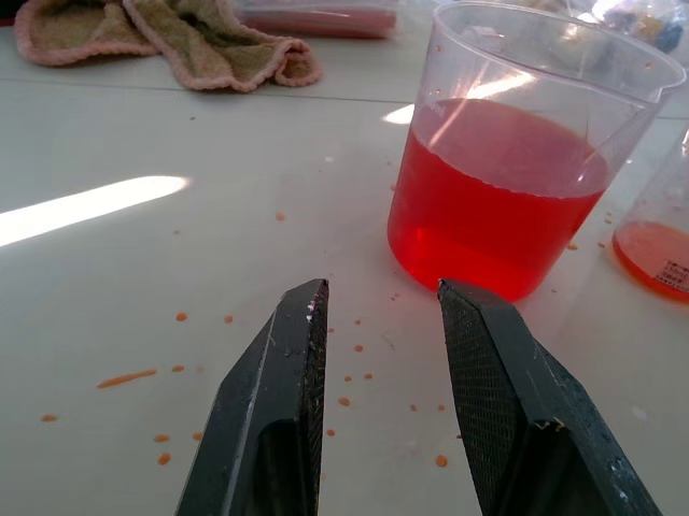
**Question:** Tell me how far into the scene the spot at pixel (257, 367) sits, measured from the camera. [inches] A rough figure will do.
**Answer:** 3

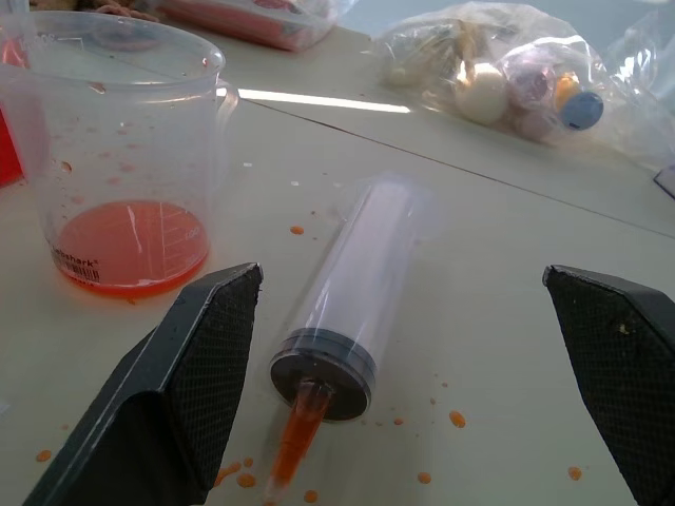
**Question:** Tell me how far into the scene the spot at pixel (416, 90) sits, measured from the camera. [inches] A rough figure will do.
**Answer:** 18

